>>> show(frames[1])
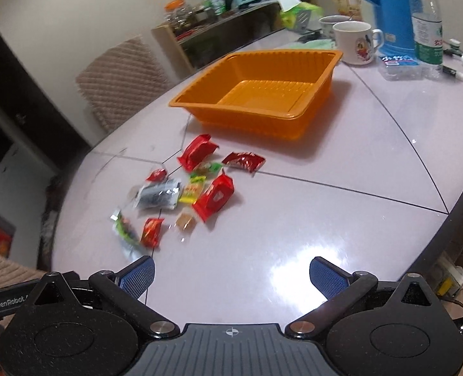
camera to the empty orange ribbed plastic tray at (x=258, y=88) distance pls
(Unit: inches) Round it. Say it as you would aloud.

Nineteen inches.

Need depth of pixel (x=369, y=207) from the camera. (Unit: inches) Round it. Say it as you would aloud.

Nine inches.

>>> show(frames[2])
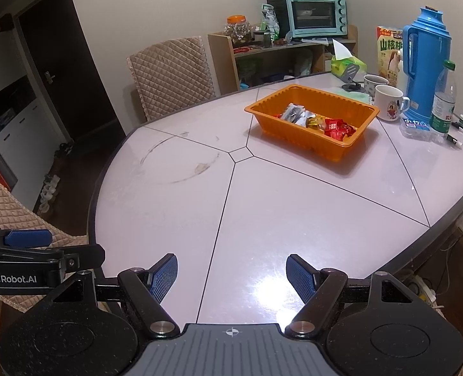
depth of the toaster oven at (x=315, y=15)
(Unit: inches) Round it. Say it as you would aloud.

Forty-six inches.

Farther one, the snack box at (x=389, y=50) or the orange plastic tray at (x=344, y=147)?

The snack box.

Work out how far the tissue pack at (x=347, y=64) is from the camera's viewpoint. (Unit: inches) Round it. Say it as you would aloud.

Twenty-eight inches.

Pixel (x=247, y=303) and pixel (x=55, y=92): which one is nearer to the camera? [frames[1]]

Pixel (x=247, y=303).

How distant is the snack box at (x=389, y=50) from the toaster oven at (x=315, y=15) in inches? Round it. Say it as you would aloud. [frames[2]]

Thirty-two inches.

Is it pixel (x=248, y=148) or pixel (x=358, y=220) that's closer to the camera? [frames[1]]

Pixel (x=358, y=220).

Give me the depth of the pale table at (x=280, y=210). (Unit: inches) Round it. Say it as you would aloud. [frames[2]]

Sixteen inches.

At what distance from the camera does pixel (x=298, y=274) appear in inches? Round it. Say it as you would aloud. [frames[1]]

Nine inches.

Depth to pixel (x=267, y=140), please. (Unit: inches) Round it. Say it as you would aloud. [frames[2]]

Twenty-two inches.

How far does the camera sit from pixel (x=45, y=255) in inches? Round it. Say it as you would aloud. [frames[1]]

Sixty-four inches.

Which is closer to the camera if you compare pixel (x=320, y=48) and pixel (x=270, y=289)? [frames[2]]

Pixel (x=270, y=289).

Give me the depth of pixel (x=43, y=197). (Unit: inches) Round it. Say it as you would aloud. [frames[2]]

Seventy-one inches.

